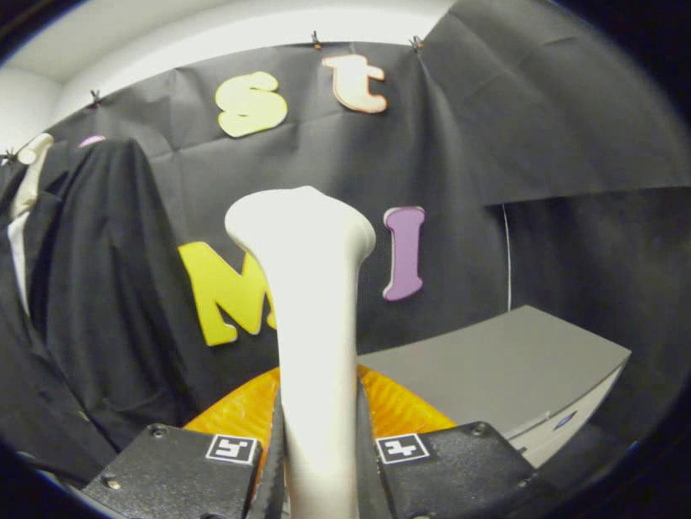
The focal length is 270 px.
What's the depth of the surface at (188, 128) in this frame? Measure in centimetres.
57.1 cm
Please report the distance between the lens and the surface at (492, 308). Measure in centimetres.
81.1 cm
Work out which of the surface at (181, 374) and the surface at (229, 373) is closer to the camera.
The surface at (181, 374)
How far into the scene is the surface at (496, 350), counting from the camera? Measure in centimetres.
39.8 cm
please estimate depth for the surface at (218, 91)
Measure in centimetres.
57.5 cm
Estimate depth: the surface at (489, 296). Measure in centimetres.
80.5 cm
